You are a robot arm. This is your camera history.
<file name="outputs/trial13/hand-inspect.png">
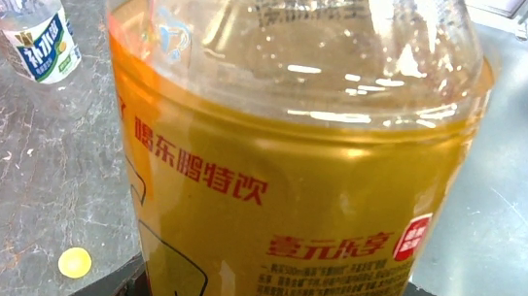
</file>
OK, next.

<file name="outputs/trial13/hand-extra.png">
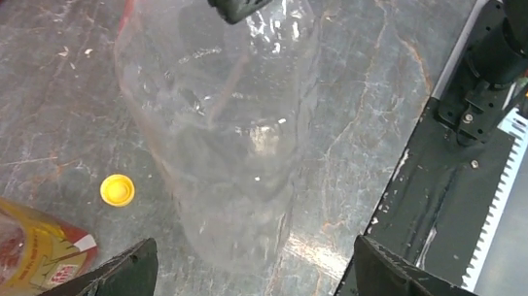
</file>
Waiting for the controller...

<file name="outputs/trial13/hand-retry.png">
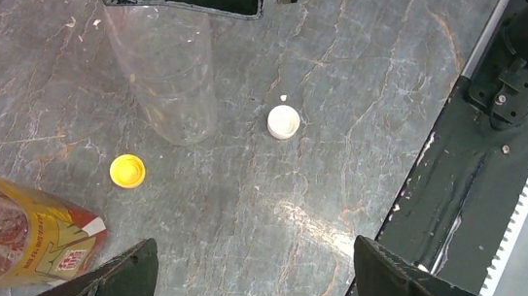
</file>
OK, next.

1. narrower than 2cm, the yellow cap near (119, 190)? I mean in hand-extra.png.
No
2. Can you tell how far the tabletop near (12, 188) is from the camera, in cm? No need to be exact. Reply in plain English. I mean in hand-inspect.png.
Its depth is about 43cm.
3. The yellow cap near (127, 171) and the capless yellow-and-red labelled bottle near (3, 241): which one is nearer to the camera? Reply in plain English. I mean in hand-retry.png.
That would be the capless yellow-and-red labelled bottle.
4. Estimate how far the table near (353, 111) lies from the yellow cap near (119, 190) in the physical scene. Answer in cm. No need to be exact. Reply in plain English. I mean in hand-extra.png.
They're about 27cm apart.
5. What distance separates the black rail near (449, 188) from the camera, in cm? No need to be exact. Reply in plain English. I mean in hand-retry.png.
Estimated at 39cm.
